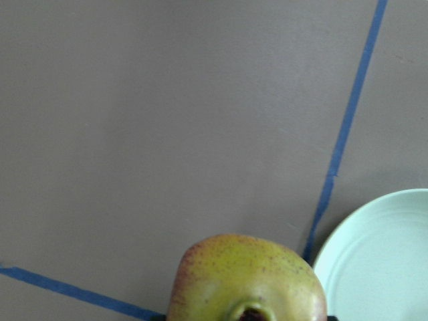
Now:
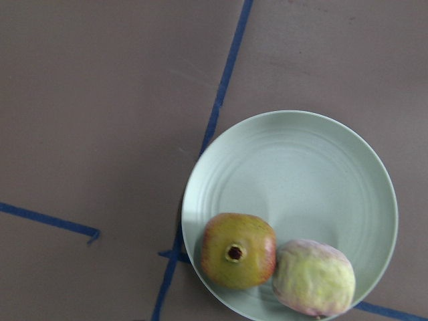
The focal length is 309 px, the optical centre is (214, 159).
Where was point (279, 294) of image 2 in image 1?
out of view
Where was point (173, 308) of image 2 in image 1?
out of view
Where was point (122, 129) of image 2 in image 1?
[220, 196]
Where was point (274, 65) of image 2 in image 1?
[395, 131]
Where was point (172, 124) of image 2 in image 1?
[280, 193]
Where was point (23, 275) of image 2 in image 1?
out of view
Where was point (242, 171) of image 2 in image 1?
[364, 255]
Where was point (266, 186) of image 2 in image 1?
[391, 275]
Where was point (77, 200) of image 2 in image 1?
[163, 283]
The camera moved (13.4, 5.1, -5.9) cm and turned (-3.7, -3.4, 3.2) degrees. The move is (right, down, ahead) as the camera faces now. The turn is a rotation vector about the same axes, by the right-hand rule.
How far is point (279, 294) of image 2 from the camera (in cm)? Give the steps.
In image 1: out of view, so can't triangulate
Depth ≈ 29.8 cm
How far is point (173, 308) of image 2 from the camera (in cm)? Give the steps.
In image 1: out of view, so can't triangulate
Depth ≈ 35.1 cm
